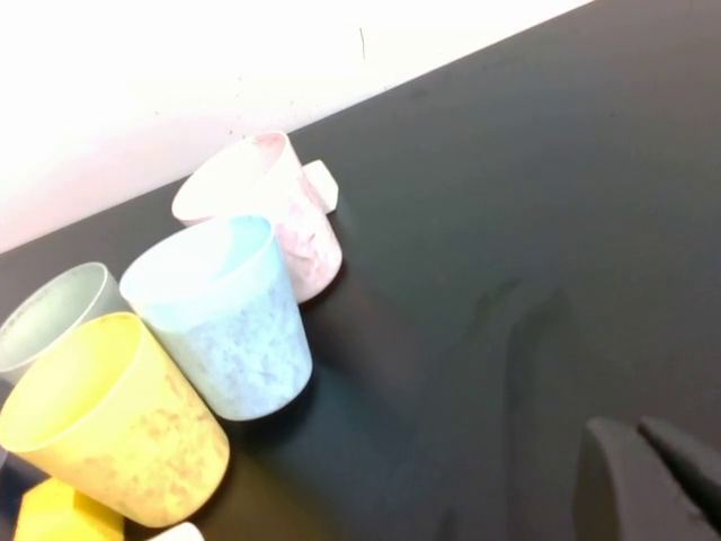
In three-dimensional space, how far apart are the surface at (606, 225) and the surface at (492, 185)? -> 8.7 centimeters
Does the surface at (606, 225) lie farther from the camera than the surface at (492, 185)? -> nope
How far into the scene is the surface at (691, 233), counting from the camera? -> 29.7 centimeters
